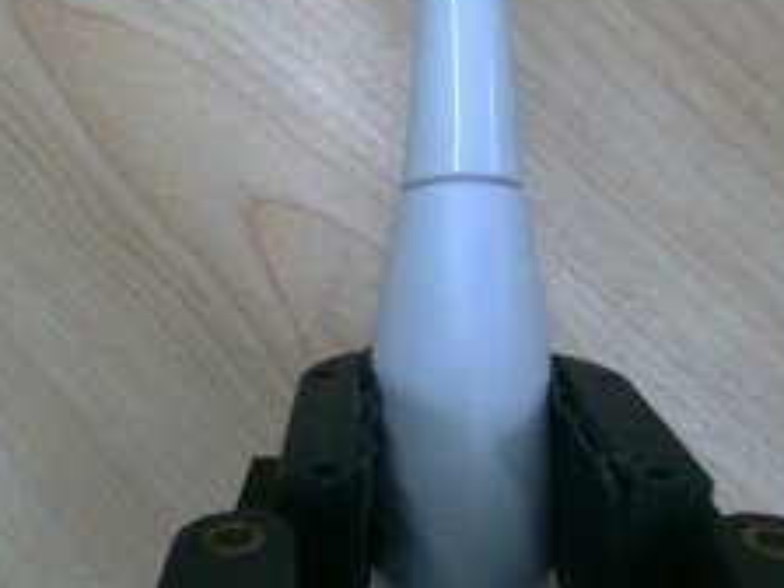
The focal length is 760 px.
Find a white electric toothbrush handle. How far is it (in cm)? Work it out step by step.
Pixel: (463, 474)
Opposite edges: (376, 367), (547, 367)
Apparent size = 547 − 376 = 171 px
True size ≈ 2.1 cm
Depth = focal length × true size / apparent size = 760 × 2.1 / 171 = 9.3 cm
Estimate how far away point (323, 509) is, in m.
0.07
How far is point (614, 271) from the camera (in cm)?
12.0
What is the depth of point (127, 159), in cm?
12.7
